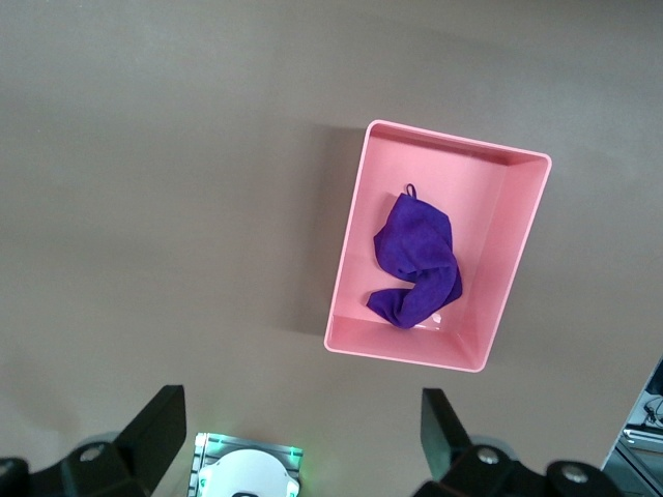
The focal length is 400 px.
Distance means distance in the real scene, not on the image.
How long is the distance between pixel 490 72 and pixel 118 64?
0.519 m

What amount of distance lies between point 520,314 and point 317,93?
48.5 centimetres

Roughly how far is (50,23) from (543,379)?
94.1 centimetres

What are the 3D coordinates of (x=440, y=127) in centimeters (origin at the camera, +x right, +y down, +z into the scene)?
(15.6, -17.9, 58.5)

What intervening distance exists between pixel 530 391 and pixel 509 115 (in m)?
0.483

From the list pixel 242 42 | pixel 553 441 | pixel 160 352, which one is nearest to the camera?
pixel 242 42

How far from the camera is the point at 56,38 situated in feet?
1.761

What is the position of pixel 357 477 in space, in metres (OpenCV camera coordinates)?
(0.046, 0.436, 0.762)

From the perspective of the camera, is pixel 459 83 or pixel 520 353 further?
pixel 520 353

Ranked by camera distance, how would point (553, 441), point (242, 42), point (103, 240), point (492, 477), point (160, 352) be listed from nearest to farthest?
1. point (492, 477)
2. point (242, 42)
3. point (103, 240)
4. point (160, 352)
5. point (553, 441)

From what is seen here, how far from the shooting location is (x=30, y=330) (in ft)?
2.151

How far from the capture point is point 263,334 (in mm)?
670

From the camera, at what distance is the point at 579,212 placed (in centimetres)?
62.6

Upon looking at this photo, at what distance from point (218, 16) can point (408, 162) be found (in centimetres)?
33.0

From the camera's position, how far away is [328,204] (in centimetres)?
61.2

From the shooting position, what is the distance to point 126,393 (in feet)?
2.282

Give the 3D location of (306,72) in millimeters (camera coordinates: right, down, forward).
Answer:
(-39, -248, 558)

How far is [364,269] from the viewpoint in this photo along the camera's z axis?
0.641m

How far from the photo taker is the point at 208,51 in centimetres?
54.6

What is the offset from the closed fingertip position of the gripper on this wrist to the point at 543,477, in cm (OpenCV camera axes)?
(6.4, -0.1, -6.2)

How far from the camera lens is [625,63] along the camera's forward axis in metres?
0.566

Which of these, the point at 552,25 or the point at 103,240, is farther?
the point at 103,240

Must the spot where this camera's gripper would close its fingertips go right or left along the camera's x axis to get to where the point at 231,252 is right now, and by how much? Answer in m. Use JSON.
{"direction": "left", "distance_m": 0.149}

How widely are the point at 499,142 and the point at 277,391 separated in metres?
0.548

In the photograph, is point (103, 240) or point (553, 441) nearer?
point (103, 240)

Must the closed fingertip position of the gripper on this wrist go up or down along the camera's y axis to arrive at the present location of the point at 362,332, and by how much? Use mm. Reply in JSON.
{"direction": "down", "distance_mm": 70}

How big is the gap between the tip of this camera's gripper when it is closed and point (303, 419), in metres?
0.611
